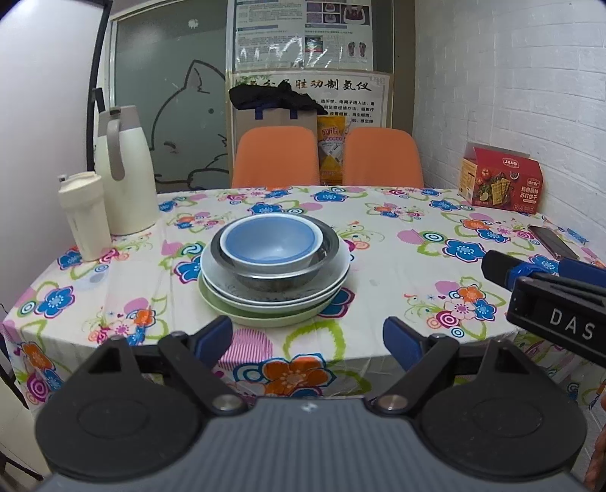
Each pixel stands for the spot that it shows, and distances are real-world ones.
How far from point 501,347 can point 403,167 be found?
1215 millimetres

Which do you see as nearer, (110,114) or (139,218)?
(110,114)

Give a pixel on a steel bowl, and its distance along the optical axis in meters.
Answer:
(280, 278), 0.260 meters

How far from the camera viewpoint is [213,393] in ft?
0.202

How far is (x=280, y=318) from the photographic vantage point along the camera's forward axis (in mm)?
266

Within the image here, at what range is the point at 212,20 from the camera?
116.6cm

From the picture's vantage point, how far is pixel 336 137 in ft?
4.806

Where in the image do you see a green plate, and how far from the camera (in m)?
[261, 316], 0.270 m

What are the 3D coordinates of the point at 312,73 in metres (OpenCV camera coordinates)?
(-0.003, -1.005, 1.367)

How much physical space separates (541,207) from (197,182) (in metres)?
1.781

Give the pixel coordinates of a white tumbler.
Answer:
(85, 215)

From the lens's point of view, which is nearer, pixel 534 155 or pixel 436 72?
pixel 534 155

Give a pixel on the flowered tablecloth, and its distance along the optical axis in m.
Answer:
[397, 242], 0.459 m

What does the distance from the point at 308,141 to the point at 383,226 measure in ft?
2.364

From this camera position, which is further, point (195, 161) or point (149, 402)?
point (195, 161)

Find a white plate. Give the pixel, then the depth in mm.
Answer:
(325, 281), 290 mm

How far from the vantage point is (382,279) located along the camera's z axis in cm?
36.3

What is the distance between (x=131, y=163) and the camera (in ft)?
1.442

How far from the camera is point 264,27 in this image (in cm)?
120.8

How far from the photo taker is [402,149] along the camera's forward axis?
1165 millimetres

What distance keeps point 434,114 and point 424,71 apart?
29.4 centimetres

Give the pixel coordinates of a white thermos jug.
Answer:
(122, 170)

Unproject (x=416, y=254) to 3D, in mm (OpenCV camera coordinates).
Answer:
(163, 4, 423)
